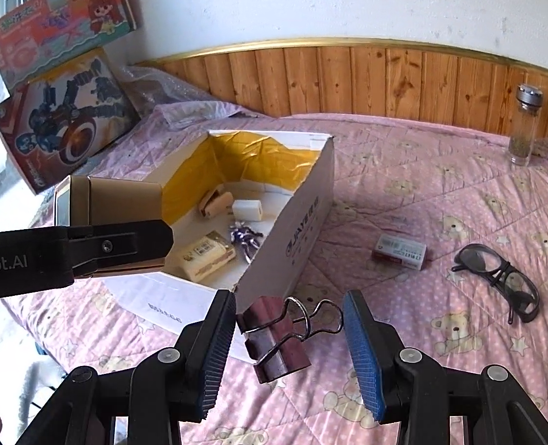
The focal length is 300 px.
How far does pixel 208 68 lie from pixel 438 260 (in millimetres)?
850

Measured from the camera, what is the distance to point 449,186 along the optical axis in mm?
494

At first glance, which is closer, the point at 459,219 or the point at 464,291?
the point at 464,291

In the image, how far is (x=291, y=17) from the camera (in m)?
0.669

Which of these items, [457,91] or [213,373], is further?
[457,91]

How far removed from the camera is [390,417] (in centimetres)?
6.4

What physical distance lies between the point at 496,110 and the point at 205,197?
722 mm

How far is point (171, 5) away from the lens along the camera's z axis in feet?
2.482

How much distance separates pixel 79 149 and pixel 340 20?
0.835 meters

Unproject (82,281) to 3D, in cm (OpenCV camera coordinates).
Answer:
(-31.9, 9.9, 42.4)

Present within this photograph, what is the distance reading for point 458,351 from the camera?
26.1 cm

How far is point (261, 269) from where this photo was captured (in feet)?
0.856

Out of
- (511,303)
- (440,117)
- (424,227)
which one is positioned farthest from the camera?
(440,117)

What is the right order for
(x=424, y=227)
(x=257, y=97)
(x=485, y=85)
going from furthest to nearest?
(x=257, y=97), (x=485, y=85), (x=424, y=227)

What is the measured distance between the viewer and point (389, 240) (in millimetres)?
392

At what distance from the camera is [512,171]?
505mm

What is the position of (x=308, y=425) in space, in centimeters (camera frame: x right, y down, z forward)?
(3.0, 19.0, 23.5)

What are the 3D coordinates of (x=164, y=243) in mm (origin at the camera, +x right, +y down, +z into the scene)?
(-51, 10, 135)

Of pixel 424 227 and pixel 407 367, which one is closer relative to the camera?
pixel 407 367

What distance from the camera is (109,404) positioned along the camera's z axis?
0.208 ft

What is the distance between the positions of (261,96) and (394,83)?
39.2cm

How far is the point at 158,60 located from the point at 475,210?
3.430 feet

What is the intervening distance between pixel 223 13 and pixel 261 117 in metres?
0.348
